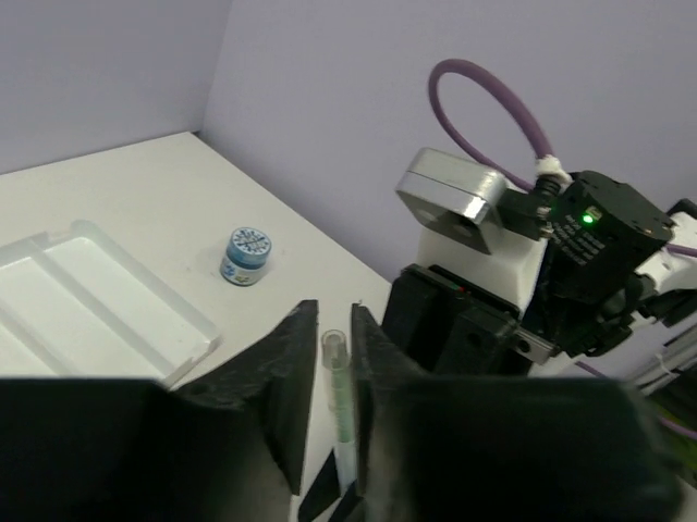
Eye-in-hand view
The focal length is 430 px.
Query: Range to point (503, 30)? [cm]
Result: Depth: 62.3cm.
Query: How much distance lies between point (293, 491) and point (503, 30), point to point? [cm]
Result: approx 70.1cm
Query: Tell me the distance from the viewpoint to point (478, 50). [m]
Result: The camera is 0.648m from point (478, 50).
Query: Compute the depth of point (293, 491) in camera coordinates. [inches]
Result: That's 3.8in.
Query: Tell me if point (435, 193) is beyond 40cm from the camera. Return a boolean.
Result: False
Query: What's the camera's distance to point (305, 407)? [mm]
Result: Somewhere near 117mm.
